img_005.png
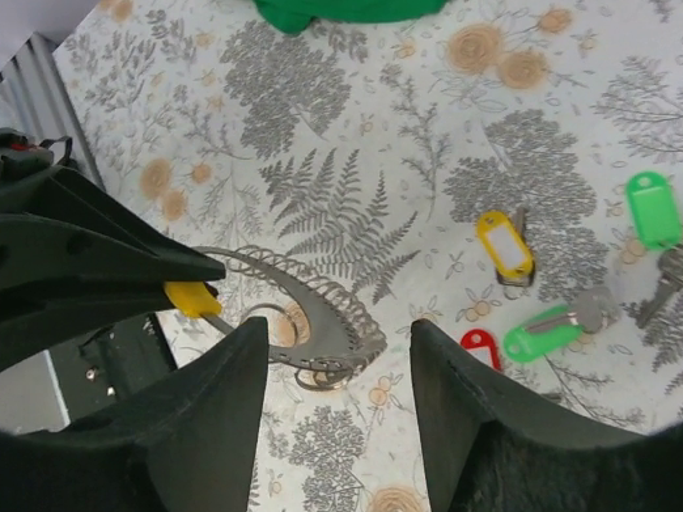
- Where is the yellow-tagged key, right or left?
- Right.
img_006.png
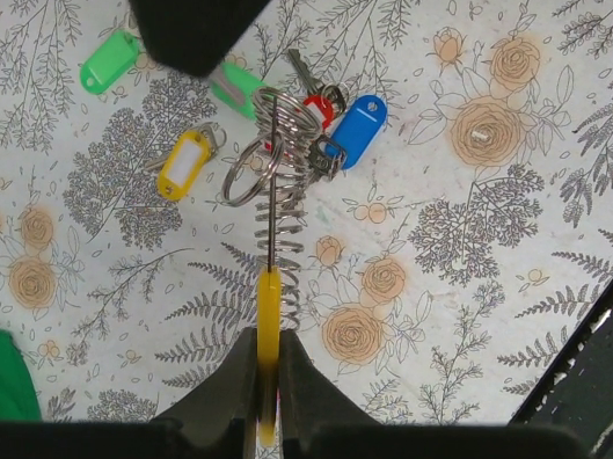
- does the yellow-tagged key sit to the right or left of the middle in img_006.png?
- Left.
